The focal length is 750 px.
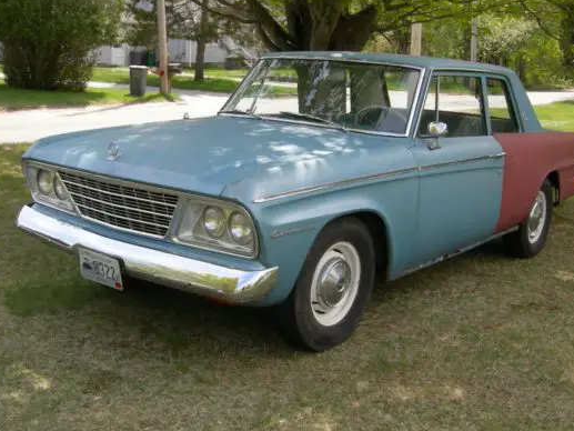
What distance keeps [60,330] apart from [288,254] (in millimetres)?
1503

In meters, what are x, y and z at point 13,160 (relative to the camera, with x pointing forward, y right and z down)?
(9.82, -3.54, -0.71)

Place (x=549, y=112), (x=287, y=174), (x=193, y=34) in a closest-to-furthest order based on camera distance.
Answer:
1. (x=287, y=174)
2. (x=549, y=112)
3. (x=193, y=34)

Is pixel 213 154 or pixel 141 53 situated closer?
pixel 213 154

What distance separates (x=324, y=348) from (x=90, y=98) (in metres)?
17.7

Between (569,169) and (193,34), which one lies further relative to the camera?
(193,34)

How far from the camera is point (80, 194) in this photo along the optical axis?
13.6 feet

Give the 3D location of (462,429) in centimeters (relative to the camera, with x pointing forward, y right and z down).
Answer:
(333, 78, 95)

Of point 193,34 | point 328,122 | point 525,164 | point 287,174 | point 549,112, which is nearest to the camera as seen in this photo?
point 287,174

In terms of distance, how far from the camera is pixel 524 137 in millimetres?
5686

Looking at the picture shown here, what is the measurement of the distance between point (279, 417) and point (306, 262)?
769 mm

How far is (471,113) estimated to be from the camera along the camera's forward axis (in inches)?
212

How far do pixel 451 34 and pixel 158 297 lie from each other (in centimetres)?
4008

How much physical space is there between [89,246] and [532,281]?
3.32m

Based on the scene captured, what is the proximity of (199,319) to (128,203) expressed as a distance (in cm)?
96

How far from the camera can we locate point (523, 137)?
223 inches

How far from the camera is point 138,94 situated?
2238 centimetres

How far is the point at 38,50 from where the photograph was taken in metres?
20.9

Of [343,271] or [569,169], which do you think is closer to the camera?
[343,271]

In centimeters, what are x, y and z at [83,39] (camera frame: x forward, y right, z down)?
(2077, -560, -486)

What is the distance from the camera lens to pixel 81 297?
4793 mm

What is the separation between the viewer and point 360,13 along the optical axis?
8785 mm

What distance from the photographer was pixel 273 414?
3411 mm
